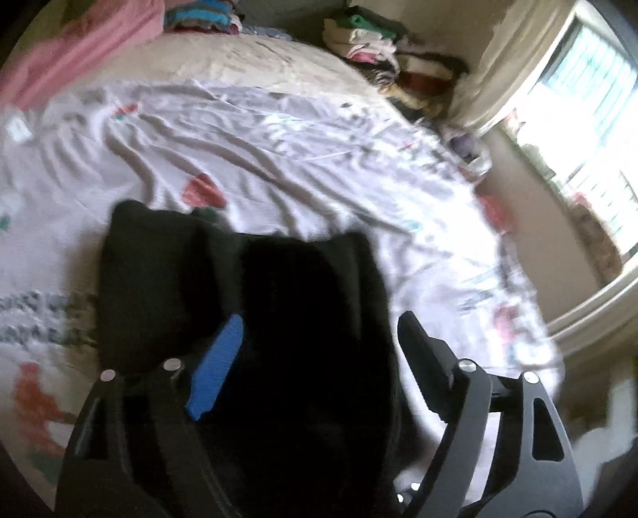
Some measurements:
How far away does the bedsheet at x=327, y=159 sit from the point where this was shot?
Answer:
35.1 cm
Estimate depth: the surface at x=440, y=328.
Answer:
25.3 cm
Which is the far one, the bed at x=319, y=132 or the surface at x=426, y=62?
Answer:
The surface at x=426, y=62
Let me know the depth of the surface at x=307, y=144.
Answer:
35.6 cm
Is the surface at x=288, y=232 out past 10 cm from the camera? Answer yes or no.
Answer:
Yes
